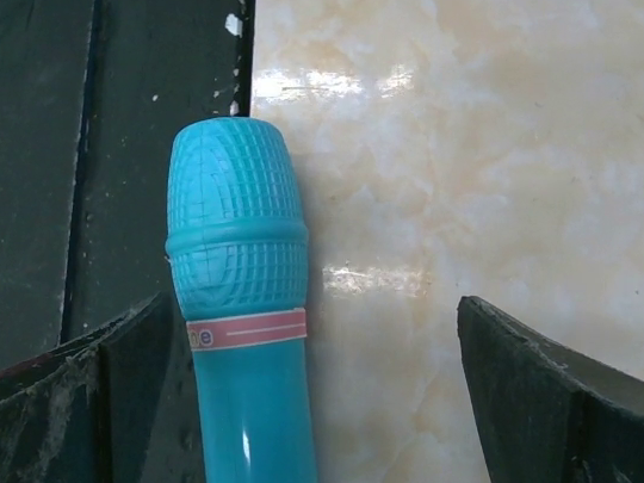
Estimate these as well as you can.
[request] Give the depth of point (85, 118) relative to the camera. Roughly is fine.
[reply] About 8 in
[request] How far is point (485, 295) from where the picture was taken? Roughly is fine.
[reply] About 7 in
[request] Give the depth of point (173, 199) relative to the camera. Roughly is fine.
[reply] About 6 in
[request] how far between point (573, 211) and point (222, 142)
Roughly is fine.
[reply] About 5 in
